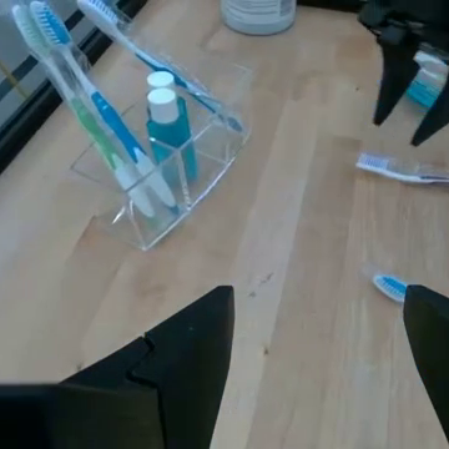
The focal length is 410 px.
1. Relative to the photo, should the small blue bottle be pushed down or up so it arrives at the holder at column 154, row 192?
down
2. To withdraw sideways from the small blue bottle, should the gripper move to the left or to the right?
right
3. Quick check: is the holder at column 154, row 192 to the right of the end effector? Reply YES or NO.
NO
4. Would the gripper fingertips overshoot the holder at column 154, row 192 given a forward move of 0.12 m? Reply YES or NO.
NO
